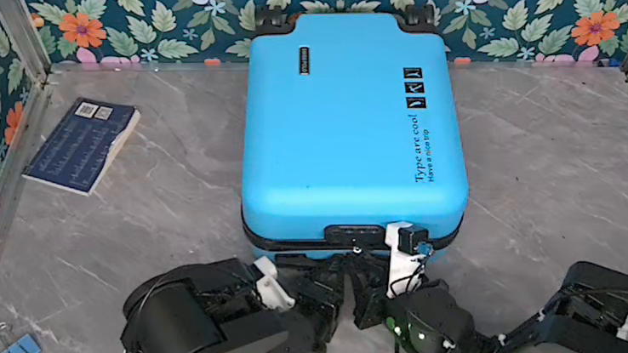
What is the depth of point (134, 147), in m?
1.104
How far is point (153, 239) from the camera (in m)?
0.994
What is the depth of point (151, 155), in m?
1.100
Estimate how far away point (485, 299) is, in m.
0.930
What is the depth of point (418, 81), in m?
0.905
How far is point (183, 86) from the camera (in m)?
1.197
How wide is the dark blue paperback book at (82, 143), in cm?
13.0
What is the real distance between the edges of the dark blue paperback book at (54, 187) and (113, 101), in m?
0.186
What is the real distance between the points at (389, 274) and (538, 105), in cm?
55.5
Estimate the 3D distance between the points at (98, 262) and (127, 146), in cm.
22.4
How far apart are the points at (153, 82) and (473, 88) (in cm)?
61.7
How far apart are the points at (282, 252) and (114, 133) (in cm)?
41.2
